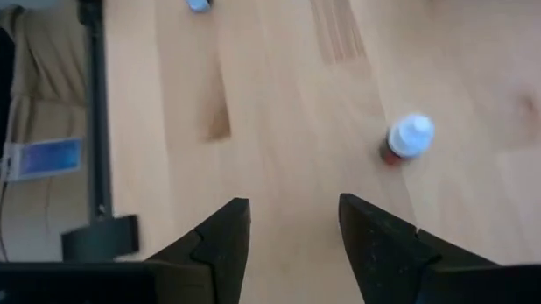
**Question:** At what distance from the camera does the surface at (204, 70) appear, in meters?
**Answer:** Roughly 0.202 meters.

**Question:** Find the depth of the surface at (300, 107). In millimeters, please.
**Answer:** Roughly 180 millimeters.

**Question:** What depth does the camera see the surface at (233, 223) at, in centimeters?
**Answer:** Roughly 7.8 centimeters.

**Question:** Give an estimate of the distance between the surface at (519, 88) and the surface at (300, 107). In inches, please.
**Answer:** Roughly 4.7 inches.

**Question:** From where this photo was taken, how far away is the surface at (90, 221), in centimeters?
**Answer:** Roughly 19.7 centimeters.

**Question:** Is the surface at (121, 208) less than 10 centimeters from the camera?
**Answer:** No.

